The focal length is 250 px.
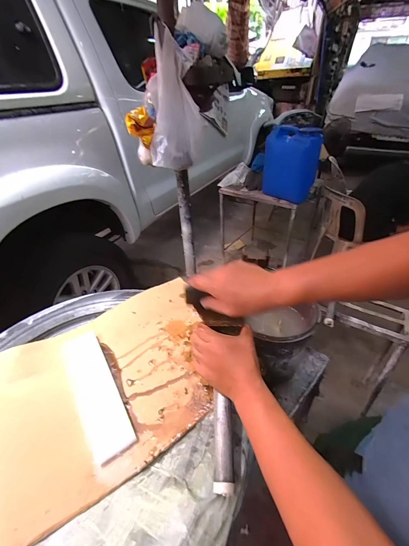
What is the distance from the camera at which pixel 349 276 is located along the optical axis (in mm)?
367

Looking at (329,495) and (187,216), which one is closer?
(329,495)

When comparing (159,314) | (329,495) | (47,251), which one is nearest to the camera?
(329,495)

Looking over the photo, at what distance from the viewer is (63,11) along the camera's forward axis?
1.173m

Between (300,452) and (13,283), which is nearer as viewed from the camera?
(300,452)

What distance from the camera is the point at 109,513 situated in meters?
0.375

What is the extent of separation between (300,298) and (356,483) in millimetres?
328

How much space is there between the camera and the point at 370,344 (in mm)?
1670

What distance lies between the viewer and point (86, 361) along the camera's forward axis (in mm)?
593

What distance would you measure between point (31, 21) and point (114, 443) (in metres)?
1.595

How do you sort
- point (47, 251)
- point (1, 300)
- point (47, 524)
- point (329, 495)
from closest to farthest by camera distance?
point (329, 495)
point (47, 524)
point (1, 300)
point (47, 251)

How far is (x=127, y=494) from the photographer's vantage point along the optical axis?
0.396 metres

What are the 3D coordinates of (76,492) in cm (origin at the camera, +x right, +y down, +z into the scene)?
(-20.2, 34.6, 40.0)

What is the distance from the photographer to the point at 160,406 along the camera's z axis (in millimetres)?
501

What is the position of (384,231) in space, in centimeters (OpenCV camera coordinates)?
(134.9, -31.1, 187.2)

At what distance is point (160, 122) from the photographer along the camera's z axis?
2.847ft

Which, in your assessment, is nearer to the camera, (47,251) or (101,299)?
(101,299)

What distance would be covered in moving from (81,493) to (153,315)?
1.201ft

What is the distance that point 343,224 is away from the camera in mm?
1869

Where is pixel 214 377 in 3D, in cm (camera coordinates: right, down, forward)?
(1.7, 17.7, 42.7)

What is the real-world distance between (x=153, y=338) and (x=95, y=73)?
146.6 cm

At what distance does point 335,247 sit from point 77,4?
216.2cm

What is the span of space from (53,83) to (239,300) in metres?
1.399
